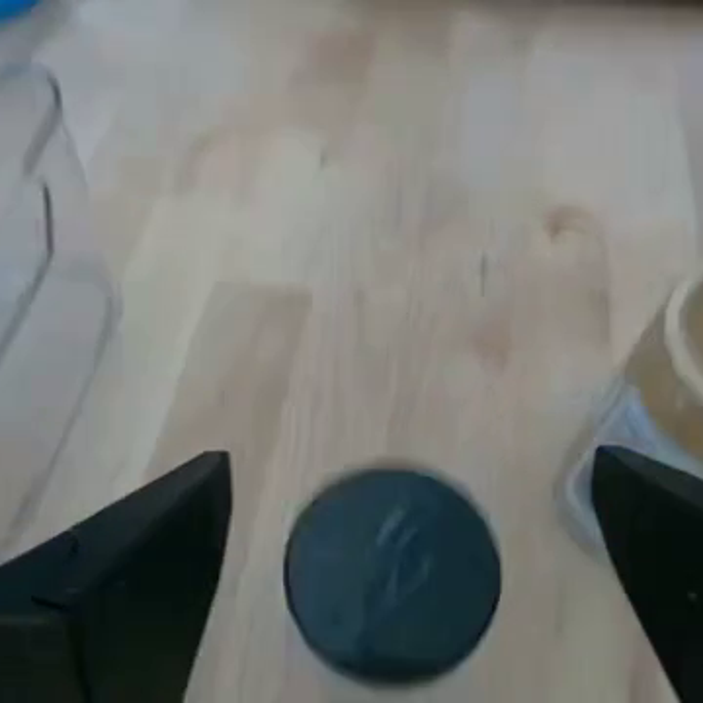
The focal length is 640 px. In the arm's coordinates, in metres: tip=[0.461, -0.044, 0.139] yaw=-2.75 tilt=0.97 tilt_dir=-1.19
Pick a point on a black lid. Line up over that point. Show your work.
Black lid: at (393, 573)
Where the gripper would land: (395, 528)
Error right in the image: about -0.001 m
Error up in the image: about -0.009 m
Image right, in the arm's axes = (cos(yaw), sin(yaw)) = (cos(-2.75), sin(-2.75)) = (-0.924, -0.382)
Image up, in the arm's axes = (-sin(yaw), cos(yaw)) = (0.382, -0.924)
Move = error right * image right + error up * image up = -0.001 * (-0.924, -0.382) + (-0.009) * (0.382, -0.924) = (-0.003, 0.009) m
New position = tip + move = (0.461, -0.044) + (-0.003, 0.009) = (0.458, -0.035) m
Distance to move = sqrt((-0.003)^2 + 0.009^2) = 0.009 m
Already lined up (within 0.02 m)? 0.009 < 0.02, so yes
